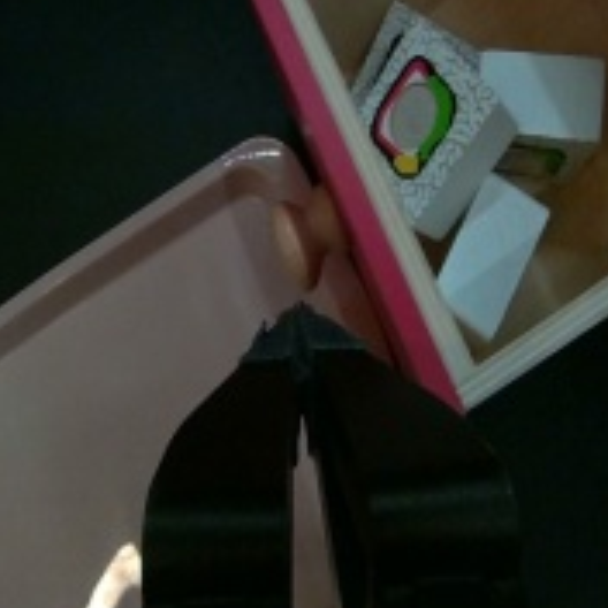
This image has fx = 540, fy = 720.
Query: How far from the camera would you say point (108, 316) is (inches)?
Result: 9.3 in
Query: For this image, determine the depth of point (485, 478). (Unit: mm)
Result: 77 mm
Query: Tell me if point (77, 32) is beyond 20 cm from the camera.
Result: yes
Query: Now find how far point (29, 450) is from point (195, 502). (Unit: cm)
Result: 19.2 cm
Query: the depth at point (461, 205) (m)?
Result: 0.171 m
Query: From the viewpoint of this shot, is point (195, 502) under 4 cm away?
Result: no
